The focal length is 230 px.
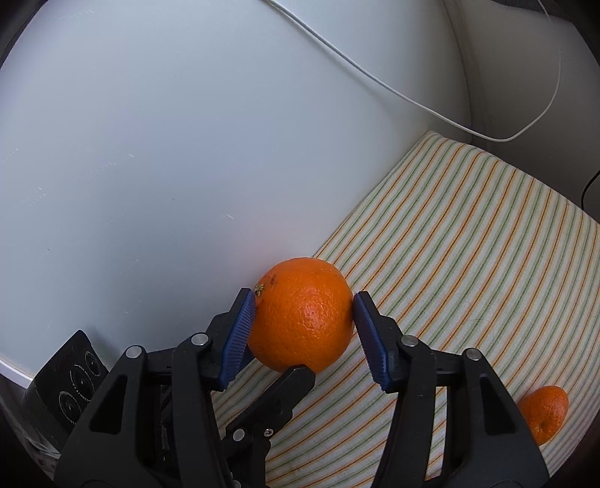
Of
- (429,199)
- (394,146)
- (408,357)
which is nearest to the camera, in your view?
(408,357)

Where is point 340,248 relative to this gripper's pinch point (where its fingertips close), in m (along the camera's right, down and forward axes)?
(0.028, -0.029, 0.038)

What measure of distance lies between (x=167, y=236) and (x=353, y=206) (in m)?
0.14

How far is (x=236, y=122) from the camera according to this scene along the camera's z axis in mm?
106

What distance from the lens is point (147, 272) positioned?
0.12 metres

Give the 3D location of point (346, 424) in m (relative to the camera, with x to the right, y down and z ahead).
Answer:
(0.027, 0.112, 0.103)

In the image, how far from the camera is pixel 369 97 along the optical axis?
0.14 meters

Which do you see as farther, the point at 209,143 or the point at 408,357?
the point at 209,143

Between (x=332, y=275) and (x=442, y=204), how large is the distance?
91mm

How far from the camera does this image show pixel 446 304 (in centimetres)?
10.8

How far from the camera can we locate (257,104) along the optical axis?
0.350 feet

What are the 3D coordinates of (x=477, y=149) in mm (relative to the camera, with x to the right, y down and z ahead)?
(137, -68, 132)

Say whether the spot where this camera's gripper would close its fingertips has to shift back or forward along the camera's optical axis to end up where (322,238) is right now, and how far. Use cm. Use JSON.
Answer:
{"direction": "forward", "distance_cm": 5.2}

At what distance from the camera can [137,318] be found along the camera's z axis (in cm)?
12.6

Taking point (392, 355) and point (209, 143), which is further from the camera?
point (209, 143)

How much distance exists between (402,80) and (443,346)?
0.19m

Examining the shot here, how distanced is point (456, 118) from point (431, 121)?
70mm

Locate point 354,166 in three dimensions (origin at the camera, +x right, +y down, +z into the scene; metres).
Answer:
(0.040, -0.053, 0.164)

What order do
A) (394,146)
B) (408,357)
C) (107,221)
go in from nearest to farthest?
(408,357)
(107,221)
(394,146)

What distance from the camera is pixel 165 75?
0.07m

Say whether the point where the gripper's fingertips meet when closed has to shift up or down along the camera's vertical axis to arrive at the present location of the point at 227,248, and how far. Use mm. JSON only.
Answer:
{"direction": "up", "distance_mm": 30}

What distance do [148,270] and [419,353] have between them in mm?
146

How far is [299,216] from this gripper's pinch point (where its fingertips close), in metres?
0.06

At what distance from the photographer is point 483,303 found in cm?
9.4

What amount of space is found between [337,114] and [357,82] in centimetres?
2.9

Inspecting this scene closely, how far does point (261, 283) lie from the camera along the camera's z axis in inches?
4.93

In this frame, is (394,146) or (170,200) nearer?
(170,200)
